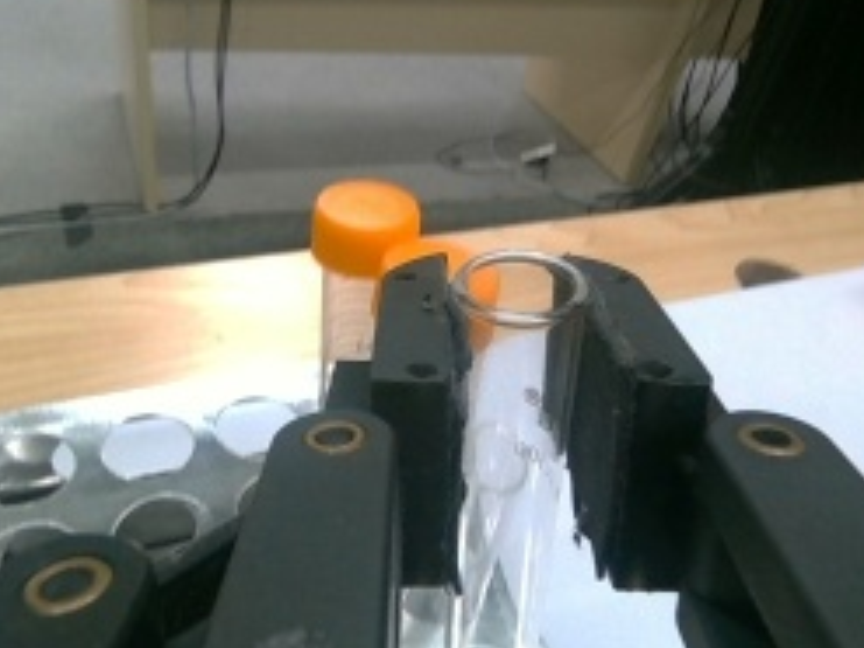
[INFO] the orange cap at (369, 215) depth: 14.6 cm.
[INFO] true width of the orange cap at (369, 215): 2.0 cm.
